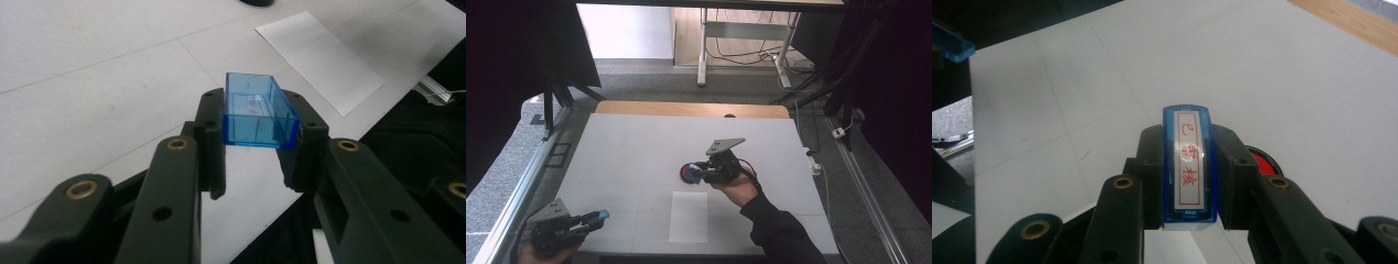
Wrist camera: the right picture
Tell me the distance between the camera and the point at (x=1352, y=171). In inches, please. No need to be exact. 9 inches
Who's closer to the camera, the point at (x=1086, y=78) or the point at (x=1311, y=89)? the point at (x=1311, y=89)
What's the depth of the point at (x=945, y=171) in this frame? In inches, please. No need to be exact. 16 inches
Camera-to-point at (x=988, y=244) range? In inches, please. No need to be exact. 8 inches
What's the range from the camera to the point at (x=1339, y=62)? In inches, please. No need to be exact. 12 inches
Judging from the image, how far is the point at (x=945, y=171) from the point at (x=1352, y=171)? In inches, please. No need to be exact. 23 inches
